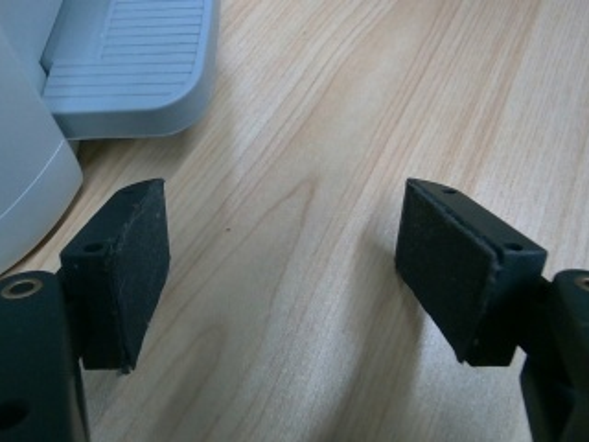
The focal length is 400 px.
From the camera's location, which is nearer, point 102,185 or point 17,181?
point 17,181

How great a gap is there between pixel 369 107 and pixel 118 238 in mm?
94

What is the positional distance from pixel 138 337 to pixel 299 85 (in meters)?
0.096

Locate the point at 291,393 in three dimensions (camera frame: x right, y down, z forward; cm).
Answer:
(-0.1, 4.0, 9.3)

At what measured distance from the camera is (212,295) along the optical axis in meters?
0.101

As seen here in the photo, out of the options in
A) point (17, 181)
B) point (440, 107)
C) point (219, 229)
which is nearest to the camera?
point (17, 181)

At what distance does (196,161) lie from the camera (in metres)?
0.117

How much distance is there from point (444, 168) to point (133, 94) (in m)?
0.090

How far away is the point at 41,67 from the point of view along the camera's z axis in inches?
3.61

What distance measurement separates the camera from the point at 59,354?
0.162 feet

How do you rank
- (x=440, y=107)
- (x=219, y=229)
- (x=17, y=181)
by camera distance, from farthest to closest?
(x=440, y=107), (x=219, y=229), (x=17, y=181)

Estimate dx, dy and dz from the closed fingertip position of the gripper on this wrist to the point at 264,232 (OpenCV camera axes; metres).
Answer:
(-0.003, 0.008, 0.002)

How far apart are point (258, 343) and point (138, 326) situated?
3.3 centimetres

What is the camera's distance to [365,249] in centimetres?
11.0

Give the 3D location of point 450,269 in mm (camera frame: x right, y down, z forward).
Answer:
(30, 9, 79)

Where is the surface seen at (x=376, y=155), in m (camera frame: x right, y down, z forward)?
(0.024, -0.020, 0.124)

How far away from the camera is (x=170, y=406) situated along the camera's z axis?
0.291 ft

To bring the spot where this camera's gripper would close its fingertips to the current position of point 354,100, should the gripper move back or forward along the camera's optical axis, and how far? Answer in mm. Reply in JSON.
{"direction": "forward", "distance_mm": 25}

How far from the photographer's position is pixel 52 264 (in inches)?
3.91

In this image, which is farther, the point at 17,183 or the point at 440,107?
the point at 440,107

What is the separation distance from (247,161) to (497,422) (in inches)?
3.58

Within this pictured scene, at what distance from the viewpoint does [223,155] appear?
0.391 feet

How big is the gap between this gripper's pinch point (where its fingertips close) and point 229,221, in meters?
0.014

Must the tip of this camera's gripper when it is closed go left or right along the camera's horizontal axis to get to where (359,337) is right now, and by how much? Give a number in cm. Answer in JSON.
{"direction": "right", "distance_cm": 2.1}

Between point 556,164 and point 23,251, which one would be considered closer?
point 23,251

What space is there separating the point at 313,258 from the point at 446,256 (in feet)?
0.120

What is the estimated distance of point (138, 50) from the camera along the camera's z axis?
0.095 metres
